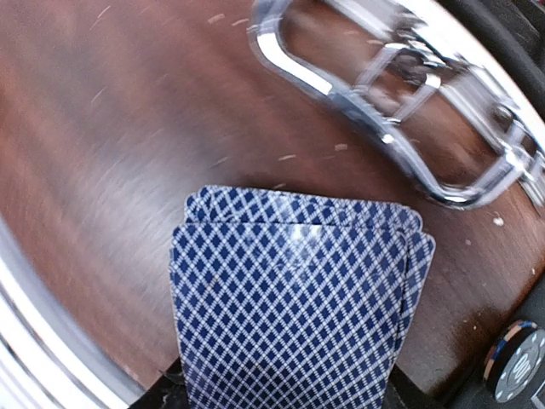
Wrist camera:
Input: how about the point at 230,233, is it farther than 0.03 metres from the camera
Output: Yes
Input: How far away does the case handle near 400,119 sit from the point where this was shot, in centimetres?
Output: ~9.6 centimetres
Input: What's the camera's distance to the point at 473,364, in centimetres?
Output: ~9.8 centimetres
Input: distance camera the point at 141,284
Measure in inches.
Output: ~3.8 inches
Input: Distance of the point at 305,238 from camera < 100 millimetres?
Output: Yes
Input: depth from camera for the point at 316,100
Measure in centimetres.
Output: ~9.7 centimetres
